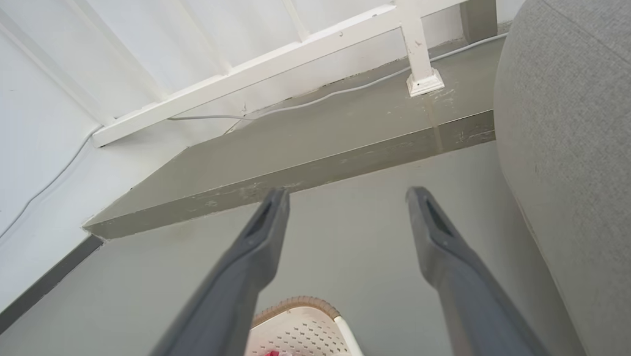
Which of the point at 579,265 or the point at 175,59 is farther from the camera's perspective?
the point at 175,59

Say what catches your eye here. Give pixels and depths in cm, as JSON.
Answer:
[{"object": "white railing", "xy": [337, 33], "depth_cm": 55.7}, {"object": "raised grey step", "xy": [288, 149], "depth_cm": 69.3}]

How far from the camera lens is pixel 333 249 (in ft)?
1.756

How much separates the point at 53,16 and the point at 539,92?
37.26 inches

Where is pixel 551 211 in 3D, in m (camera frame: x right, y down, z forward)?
(0.186, 0.026, 0.220)

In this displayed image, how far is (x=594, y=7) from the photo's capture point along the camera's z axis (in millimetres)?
179

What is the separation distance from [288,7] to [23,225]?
34.34 inches

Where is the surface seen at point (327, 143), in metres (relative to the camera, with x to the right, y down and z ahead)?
(0.027, -0.072, 0.636)

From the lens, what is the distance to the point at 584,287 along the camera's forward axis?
19.0 centimetres

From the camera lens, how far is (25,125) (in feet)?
2.407

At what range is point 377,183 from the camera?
590mm

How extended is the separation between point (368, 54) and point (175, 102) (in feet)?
1.628

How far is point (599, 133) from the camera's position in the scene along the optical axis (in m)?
0.158

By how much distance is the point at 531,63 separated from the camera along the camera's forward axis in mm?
226

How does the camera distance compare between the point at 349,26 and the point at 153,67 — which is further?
the point at 153,67

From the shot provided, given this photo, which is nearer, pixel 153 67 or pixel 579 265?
pixel 579 265

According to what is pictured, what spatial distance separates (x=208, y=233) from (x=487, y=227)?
1.948 ft

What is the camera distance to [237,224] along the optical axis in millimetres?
701
